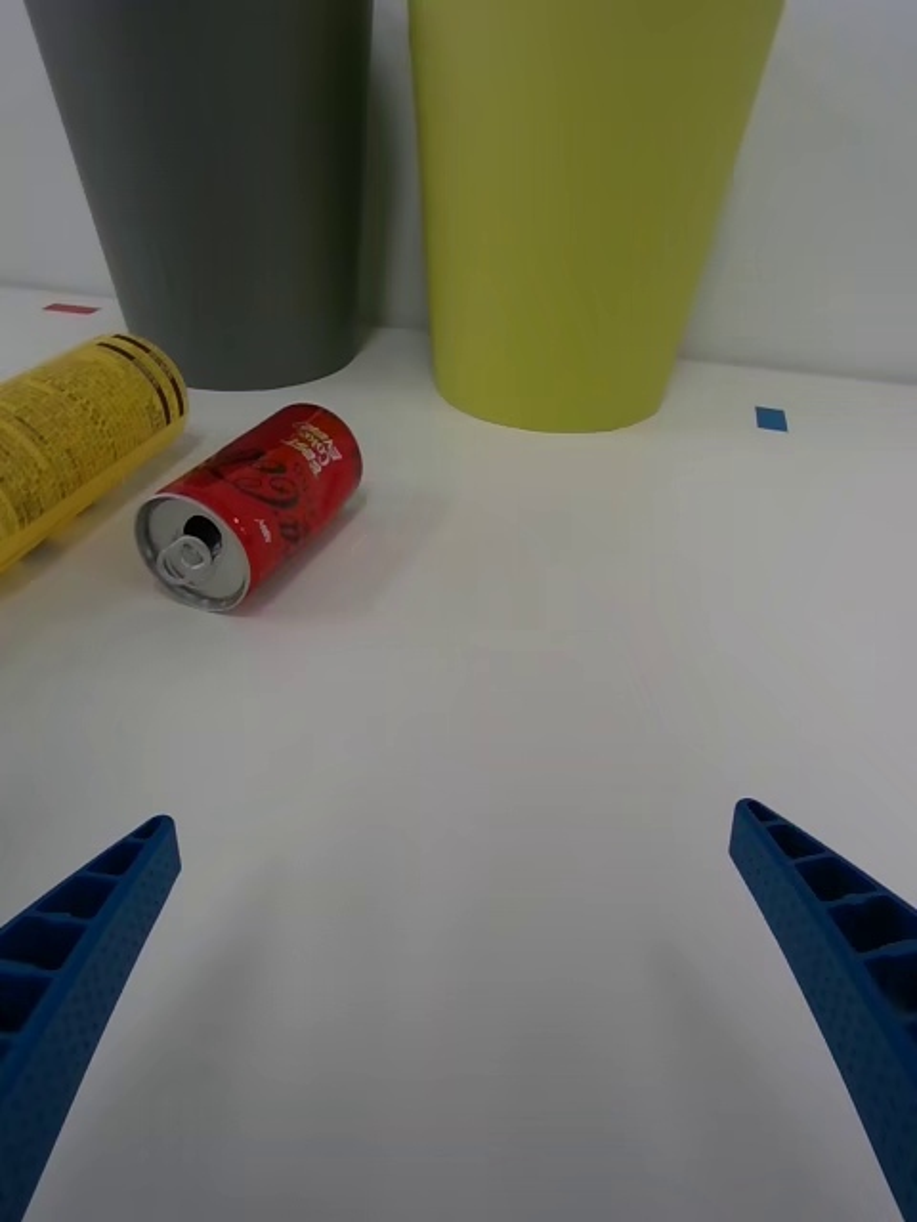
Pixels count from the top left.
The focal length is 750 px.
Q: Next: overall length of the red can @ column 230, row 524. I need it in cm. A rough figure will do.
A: 11cm
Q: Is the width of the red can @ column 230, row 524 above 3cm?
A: Yes
